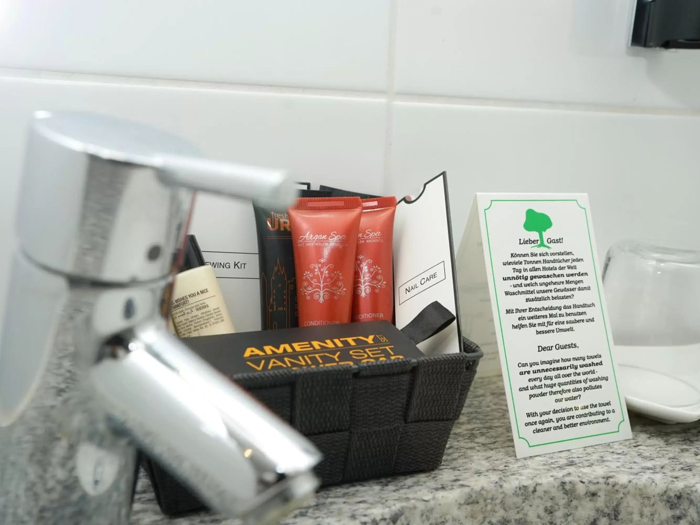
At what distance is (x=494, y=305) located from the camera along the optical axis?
0.44 m

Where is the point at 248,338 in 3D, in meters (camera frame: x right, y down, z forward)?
(-0.06, 0.05, 0.38)

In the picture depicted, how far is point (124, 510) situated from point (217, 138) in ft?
0.94

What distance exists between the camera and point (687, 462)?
16.8 inches

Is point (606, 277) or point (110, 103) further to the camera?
point (606, 277)

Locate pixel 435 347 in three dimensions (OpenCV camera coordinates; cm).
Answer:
(6, 6, 41)

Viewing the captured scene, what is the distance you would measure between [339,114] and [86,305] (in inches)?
12.4

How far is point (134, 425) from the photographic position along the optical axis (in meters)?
0.21

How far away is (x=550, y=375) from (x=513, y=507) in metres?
0.10

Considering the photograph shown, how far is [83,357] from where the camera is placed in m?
0.22

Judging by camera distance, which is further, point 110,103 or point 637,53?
point 637,53

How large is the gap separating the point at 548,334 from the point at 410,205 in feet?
0.48

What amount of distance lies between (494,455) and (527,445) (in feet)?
0.08

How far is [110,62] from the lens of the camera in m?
0.43

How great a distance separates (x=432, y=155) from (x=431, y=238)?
12 cm

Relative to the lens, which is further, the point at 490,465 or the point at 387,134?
the point at 387,134

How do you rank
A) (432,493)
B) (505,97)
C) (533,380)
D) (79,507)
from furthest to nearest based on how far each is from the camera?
(505,97), (533,380), (432,493), (79,507)

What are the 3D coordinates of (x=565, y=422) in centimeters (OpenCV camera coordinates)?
(16, 12, 44)

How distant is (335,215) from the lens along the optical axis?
437 millimetres

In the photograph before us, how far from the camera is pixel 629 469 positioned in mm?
409

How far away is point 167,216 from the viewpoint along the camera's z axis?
0.70 ft

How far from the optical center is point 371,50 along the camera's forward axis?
483 millimetres

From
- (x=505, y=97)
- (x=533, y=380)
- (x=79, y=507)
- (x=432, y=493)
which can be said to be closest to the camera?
(x=79, y=507)
